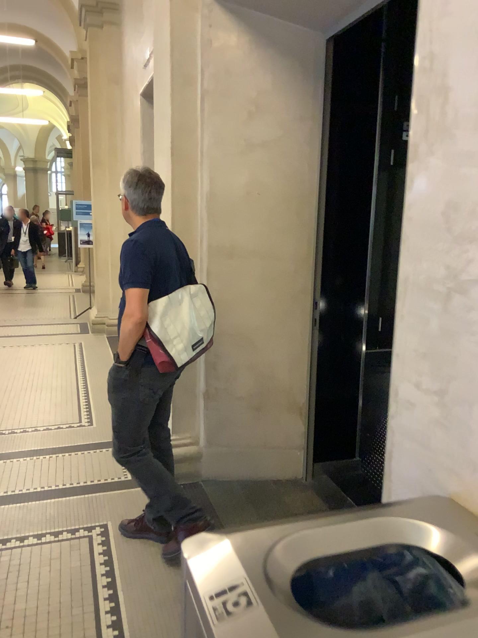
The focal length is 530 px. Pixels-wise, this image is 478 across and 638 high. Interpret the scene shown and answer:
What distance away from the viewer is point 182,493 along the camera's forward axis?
240 cm

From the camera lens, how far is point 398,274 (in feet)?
4.20

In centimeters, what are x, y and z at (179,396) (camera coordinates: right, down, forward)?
(-36, 47, 316)

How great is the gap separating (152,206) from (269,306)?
40.2 inches

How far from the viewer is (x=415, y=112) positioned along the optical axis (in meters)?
1.16

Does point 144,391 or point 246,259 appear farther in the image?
point 246,259

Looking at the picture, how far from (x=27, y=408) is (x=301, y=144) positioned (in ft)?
9.83

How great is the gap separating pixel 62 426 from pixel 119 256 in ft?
7.11

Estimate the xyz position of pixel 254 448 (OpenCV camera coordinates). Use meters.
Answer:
(0.09, 0.80, 3.24)

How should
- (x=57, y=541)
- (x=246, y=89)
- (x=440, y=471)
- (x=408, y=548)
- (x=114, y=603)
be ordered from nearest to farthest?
(x=408, y=548) < (x=440, y=471) < (x=114, y=603) < (x=57, y=541) < (x=246, y=89)

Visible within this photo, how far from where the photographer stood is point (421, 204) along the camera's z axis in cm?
117

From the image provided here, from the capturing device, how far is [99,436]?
12.5 feet

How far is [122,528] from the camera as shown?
2.69 m

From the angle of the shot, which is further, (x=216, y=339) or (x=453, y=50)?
(x=216, y=339)

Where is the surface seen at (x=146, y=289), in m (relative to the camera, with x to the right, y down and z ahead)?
(-0.39, -0.12, 2.20)

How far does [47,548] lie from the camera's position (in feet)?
8.31

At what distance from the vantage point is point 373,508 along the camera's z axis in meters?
1.02

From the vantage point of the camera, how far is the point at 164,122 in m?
2.98

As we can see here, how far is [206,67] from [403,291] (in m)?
2.11

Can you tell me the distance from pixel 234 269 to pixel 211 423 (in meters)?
0.95

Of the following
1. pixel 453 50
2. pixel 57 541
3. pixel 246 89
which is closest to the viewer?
pixel 453 50

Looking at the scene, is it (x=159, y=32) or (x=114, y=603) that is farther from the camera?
(x=159, y=32)

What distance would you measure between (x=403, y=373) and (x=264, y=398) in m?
1.98
